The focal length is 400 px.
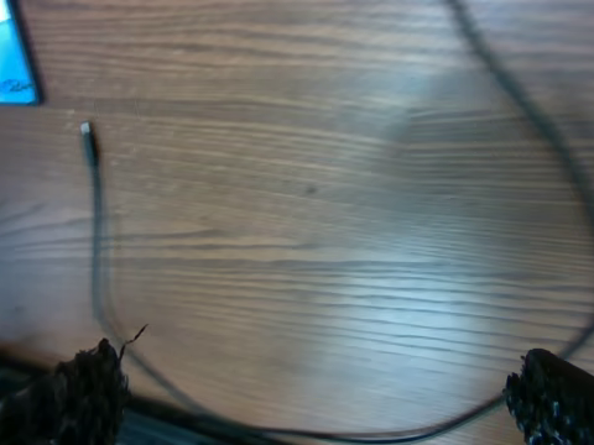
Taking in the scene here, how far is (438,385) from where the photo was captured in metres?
0.28

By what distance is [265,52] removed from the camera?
23.4 centimetres

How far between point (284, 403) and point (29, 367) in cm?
32.7

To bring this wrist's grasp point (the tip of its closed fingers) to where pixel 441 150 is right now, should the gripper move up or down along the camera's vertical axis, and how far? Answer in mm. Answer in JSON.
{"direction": "up", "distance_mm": 74}

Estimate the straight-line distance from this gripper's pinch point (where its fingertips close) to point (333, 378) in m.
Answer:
0.23

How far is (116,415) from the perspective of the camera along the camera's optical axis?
0.307 feet

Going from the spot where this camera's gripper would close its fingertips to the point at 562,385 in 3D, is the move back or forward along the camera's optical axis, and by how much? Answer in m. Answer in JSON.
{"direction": "back", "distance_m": 0.019}

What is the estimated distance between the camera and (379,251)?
0.25 meters

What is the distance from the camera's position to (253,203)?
27.8 centimetres

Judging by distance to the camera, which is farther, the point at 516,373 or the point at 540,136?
the point at 516,373

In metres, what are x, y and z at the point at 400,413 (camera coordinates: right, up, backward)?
(0.079, -0.145, -0.298)

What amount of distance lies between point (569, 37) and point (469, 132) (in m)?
0.06

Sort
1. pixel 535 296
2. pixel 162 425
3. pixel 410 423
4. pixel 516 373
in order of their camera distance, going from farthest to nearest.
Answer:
pixel 162 425, pixel 410 423, pixel 516 373, pixel 535 296

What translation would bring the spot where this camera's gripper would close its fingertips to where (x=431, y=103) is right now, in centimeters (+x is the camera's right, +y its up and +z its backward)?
(6.5, 9.8, -11.4)

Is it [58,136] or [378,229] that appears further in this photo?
[58,136]

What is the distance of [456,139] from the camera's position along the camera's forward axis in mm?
210

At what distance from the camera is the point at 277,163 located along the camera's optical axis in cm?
25.9

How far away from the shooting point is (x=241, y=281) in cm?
30.9

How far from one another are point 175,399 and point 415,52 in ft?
1.23

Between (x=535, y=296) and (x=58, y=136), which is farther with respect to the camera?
(x=58, y=136)

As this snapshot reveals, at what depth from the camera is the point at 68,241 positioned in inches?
14.67

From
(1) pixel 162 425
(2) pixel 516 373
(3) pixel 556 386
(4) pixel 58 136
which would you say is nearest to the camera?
(3) pixel 556 386

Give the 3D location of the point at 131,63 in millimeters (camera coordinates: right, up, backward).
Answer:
(-109, 106, -274)

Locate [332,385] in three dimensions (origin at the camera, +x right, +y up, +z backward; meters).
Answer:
(0.028, -0.128, -0.314)

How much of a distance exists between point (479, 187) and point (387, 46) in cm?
9.1

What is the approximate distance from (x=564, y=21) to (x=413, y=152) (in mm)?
91

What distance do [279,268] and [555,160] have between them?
185mm
